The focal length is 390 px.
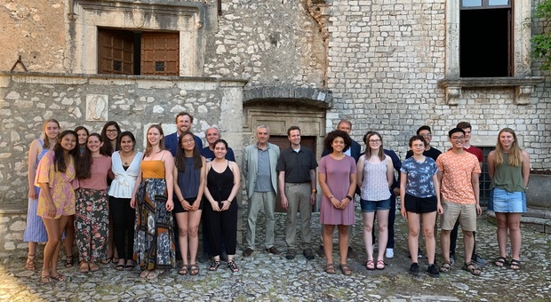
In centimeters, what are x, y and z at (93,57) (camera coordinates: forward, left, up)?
(916, 427, 220)

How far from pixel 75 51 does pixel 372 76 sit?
7006 millimetres

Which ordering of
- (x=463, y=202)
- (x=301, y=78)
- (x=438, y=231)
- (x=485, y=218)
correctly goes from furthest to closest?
(x=301, y=78) → (x=485, y=218) → (x=438, y=231) → (x=463, y=202)

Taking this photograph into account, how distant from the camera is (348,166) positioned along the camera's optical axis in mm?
4637

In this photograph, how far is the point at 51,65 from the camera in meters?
8.94

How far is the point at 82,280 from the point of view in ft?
13.9

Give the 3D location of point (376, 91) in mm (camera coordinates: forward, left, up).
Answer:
(9312, -2411, 1413)

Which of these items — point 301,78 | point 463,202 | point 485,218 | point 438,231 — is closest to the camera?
point 463,202

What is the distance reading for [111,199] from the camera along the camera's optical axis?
450cm

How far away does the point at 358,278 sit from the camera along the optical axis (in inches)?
176

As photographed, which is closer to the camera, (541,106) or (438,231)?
(438,231)

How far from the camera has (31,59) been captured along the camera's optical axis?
885cm

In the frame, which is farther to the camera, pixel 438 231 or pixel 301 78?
pixel 301 78

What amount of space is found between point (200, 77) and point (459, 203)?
12.5 feet

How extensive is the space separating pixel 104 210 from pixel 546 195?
7545 millimetres

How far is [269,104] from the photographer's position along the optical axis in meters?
9.44

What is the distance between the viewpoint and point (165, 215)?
4324mm

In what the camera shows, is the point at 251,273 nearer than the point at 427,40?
Yes

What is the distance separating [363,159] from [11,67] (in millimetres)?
8241

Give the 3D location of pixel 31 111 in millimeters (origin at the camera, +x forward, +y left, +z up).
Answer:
(5273, 3302, 535)

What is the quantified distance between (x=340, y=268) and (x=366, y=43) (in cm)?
624

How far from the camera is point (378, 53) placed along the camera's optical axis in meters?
9.30

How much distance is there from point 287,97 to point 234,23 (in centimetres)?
229
